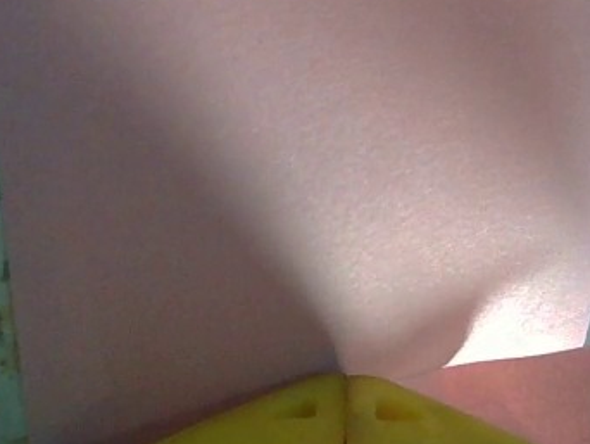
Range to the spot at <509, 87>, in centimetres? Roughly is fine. 9 cm
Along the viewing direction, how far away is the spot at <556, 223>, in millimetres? 113 mm
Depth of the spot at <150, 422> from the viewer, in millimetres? 78 mm
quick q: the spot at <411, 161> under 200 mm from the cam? Yep
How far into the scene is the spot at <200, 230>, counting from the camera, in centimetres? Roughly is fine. 7 cm
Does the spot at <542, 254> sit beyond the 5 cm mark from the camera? Yep
